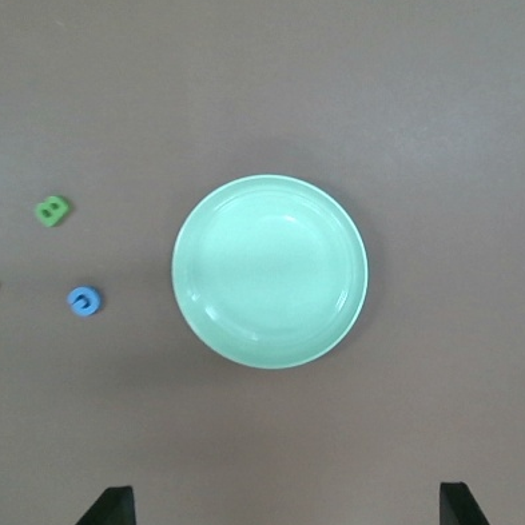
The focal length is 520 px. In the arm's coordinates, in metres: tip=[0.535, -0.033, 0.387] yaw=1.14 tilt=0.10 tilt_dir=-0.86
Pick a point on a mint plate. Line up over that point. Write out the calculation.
Mint plate: pixel (270, 271)
Spot straight below the gripper: (323, 285)
Error right in the image ≈ -0.056 m
Error up in the image ≈ 0.015 m
Image right, in the arm's axes = (cos(yaw), sin(yaw)) = (cos(1.14), sin(1.14)) = (0.418, 0.909)
Image up, in the arm's axes = (-sin(yaw), cos(yaw)) = (-0.909, 0.418)
Move = error right × image right + error up × image up = -0.056 × (0.418, 0.909) + 0.015 × (-0.909, 0.418) = (-0.037, -0.045) m
New position = tip + move = (0.535, -0.033) + (-0.037, -0.045) = (0.498, -0.078) m
Length of the move = √((-0.037)² + (-0.045)²) = 0.058 m
Lined up before the move (within 0.02 m)? 0.058 ≥ 0.02, so no
